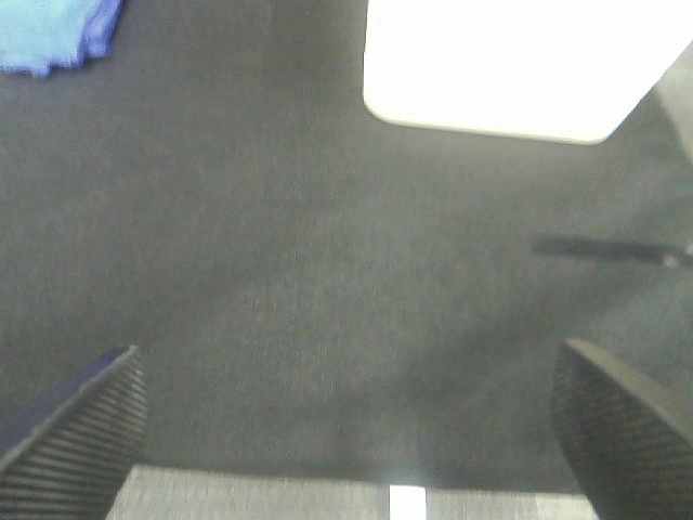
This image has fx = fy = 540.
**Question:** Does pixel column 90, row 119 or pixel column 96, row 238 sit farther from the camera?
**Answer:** Pixel column 90, row 119 is deeper.

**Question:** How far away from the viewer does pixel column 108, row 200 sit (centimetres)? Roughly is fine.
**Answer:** Somewhere near 40 cm.

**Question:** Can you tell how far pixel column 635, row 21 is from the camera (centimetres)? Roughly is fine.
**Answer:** Its depth is about 35 cm.

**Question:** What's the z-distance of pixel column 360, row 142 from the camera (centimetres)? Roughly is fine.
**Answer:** Looks like 45 cm.

